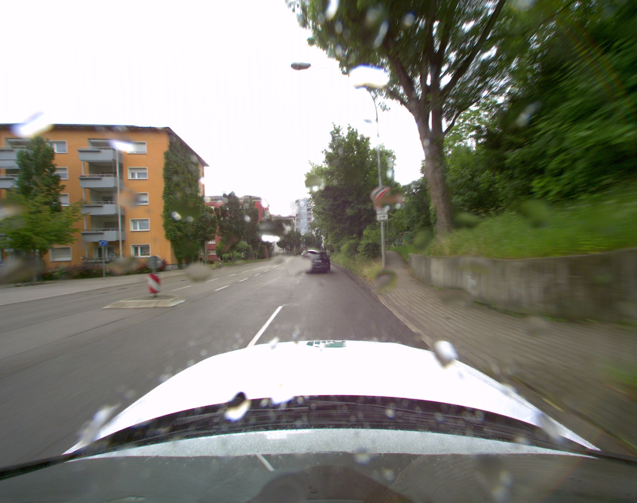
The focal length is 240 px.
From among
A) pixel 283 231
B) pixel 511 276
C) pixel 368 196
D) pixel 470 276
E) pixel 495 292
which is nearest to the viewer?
pixel 511 276

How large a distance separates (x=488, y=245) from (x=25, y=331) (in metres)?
10.2

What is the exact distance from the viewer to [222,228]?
114 ft

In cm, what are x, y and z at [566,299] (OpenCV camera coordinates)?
(431, 86, 421)

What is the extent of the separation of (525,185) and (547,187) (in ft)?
3.80

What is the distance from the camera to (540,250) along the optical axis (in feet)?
15.0

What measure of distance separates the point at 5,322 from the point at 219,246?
1795 inches

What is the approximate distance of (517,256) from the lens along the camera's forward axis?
4788mm

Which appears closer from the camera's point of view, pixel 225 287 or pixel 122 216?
pixel 225 287

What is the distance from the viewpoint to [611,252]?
3904 millimetres

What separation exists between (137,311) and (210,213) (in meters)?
22.4

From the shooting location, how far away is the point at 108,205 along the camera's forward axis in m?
24.2

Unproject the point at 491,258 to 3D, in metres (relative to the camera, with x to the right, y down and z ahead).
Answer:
(3.84, 0.20, 5.44)

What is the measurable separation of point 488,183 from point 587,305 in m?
6.90

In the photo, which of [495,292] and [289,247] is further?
[289,247]

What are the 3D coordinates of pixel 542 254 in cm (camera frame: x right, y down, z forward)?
(423, 8, 458)

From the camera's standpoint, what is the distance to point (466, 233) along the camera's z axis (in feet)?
24.8

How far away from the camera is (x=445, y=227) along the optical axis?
888 cm

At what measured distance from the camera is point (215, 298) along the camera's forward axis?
7.92m

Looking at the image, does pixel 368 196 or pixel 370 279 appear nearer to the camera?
pixel 370 279

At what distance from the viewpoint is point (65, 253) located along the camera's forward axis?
25225 millimetres

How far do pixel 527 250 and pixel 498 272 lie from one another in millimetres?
724

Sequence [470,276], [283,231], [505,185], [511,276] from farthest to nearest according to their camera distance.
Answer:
[283,231] → [505,185] → [470,276] → [511,276]
